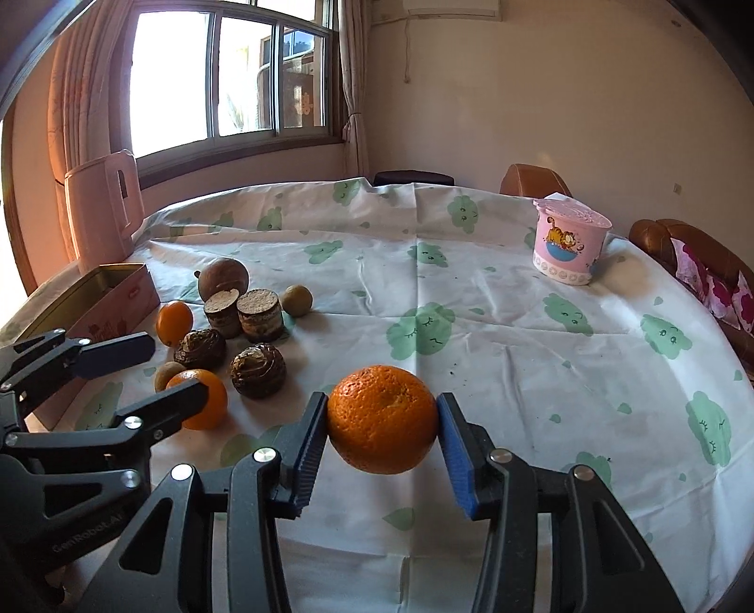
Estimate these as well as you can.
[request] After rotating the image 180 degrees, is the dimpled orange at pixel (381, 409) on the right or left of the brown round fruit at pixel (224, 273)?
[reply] Left.
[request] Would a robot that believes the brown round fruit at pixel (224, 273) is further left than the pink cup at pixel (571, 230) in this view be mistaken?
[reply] No.
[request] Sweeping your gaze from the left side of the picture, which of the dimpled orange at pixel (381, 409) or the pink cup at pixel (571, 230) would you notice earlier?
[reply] The dimpled orange.
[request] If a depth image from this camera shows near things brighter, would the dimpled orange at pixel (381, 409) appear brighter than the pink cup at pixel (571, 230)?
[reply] Yes.
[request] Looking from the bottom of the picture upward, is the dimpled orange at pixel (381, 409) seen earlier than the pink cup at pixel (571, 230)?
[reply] Yes.
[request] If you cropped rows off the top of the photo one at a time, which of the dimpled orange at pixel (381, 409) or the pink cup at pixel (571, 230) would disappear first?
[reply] The pink cup.
